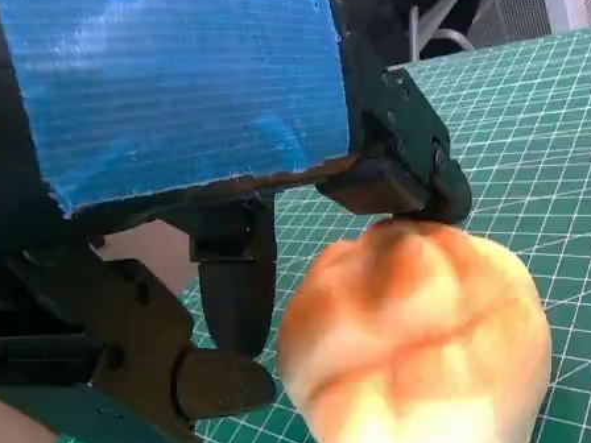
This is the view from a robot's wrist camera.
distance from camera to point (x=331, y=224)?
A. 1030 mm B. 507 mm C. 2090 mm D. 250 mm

D

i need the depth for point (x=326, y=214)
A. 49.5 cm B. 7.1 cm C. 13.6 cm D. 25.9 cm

D

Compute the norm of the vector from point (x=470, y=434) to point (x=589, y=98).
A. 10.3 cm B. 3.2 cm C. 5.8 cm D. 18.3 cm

D

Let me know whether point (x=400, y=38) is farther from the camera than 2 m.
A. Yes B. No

B

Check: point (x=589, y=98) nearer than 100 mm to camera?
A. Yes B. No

B

